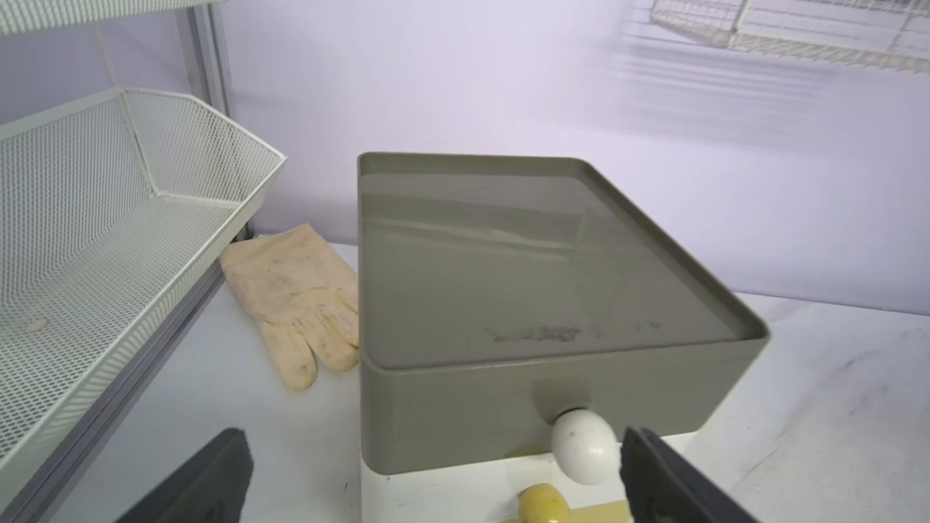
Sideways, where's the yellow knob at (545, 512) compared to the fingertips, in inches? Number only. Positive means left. -2.2
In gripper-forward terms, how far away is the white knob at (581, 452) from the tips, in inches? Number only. 1.8
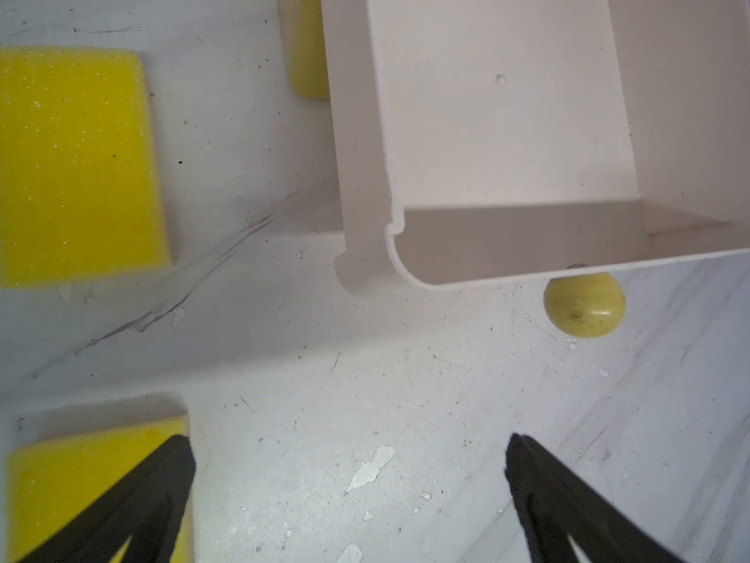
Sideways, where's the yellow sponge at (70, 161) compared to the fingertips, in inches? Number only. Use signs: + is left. 5.6
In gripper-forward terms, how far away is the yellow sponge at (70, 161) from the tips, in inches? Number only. 4.2
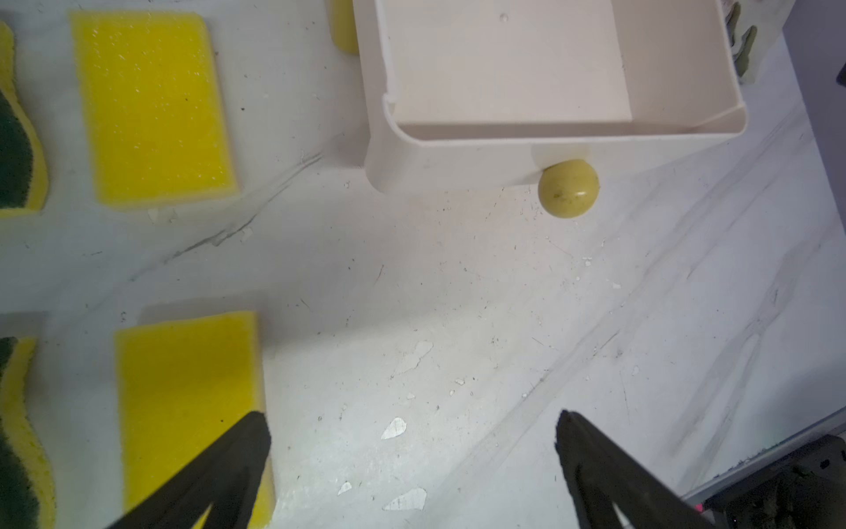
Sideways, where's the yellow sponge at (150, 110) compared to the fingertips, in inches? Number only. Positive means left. 6.4
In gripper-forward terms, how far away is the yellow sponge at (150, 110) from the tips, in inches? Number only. 5.4
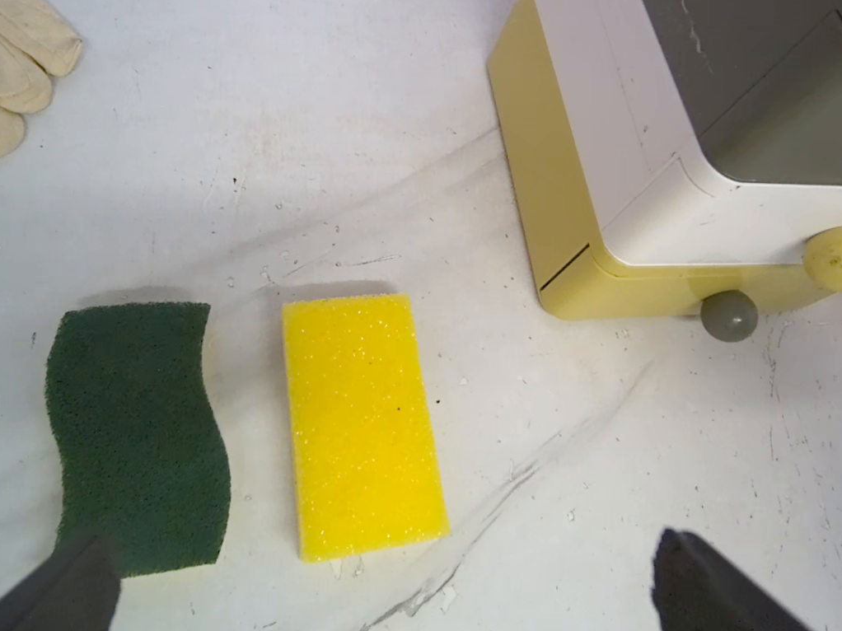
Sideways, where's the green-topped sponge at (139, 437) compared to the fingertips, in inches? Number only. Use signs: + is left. 4.4
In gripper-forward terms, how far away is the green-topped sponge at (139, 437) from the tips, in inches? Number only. 4.8
